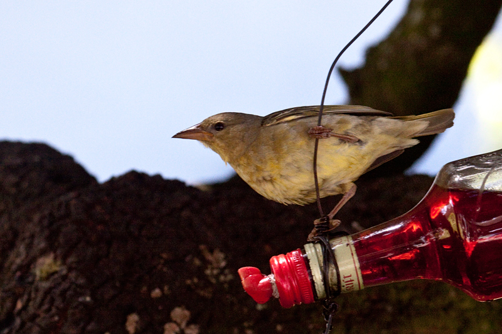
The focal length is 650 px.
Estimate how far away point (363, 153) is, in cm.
37.6
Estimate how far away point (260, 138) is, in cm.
38.4
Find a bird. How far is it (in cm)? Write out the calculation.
Pixel: (295, 138)
Edge pixels: (175, 135), (451, 125)
Size in the image = √((451 - 175)² + (135 - 125)²) = 276 px
Real size ≈ 15.9 cm
Depth = focal length · real size / size in the image = 650 · 15.9 / 276 = 37.4 cm
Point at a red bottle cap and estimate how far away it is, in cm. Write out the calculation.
Pixel: (281, 279)
Edge pixels: (241, 281), (309, 280)
Size in the image = √((309 - 241)² + (281 - 280)²) = 68 px
Real size ≈ 3.4 cm
Depth = focal length · real size / size in the image = 650 · 3.4 / 68 = 32.5 cm
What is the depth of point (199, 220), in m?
0.517
